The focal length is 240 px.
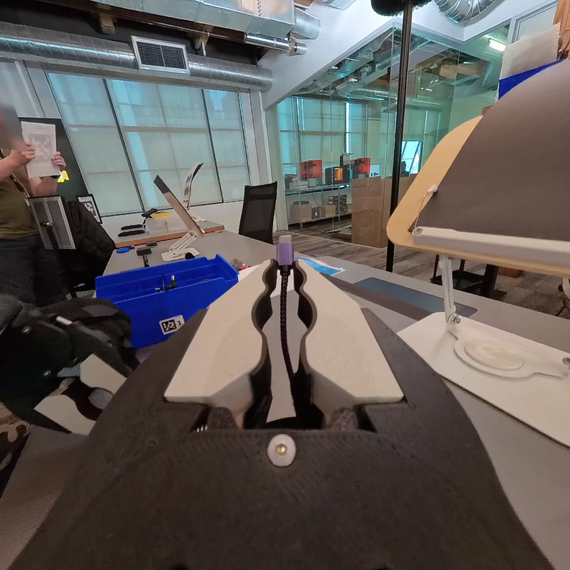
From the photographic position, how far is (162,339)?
1.488 ft

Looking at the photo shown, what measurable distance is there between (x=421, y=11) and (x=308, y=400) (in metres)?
4.05

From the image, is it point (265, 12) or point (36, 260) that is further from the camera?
point (265, 12)

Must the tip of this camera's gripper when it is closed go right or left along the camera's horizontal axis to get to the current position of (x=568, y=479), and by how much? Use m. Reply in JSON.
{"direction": "right", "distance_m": 0.239}

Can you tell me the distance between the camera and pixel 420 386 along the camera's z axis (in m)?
0.07

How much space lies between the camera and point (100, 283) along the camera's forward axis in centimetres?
54.3

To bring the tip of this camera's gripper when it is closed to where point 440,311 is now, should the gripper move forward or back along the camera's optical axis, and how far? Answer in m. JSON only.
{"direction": "forward", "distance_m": 0.315}

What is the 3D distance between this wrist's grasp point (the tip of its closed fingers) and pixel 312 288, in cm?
5.0

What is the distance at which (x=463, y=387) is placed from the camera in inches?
11.65

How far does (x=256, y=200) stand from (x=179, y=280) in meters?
1.33

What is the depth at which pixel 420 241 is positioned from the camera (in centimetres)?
32.7

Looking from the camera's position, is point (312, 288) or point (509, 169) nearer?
point (312, 288)

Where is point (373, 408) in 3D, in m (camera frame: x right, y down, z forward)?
(0.023, 0.032, 0.061)

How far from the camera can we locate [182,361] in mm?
72

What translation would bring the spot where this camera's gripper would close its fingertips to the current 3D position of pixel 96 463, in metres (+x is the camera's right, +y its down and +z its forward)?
(-0.040, 0.052, -0.102)

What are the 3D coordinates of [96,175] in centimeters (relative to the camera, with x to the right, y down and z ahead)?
(-314.3, -183.0, 399.0)

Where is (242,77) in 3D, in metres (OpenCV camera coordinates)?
(-0.721, -3.514, 4.046)

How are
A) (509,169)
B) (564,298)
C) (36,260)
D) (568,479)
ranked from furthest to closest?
(564,298) → (36,260) → (509,169) → (568,479)

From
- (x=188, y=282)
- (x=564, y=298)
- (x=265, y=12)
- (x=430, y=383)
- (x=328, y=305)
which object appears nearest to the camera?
(x=430, y=383)

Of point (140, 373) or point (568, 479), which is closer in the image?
point (140, 373)

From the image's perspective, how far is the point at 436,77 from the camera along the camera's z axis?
3.91 m

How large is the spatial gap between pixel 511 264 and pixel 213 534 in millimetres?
333

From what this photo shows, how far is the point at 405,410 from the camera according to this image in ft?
0.20

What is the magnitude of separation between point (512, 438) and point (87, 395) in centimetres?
42.7

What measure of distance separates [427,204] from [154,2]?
143.49 inches

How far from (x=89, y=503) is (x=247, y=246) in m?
1.23

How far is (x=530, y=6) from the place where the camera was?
8.085ft
